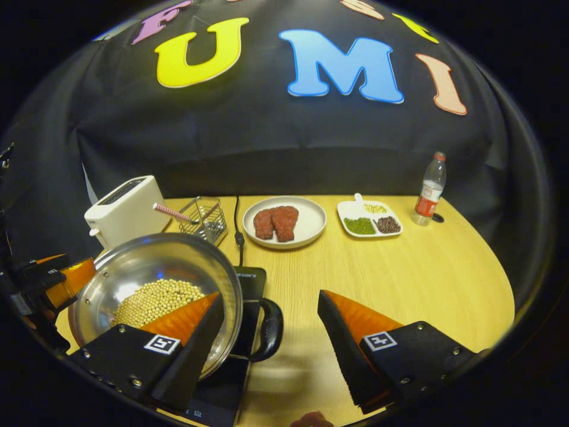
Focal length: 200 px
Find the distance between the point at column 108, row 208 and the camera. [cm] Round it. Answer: The camera is 27 centimeters from the point at column 108, row 208.
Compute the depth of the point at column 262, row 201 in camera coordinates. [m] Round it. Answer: It's roughly 0.54 meters from the lens.
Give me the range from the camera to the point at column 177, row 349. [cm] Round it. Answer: I'd estimate 6 centimeters.
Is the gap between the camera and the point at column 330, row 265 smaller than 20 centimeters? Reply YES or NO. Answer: NO
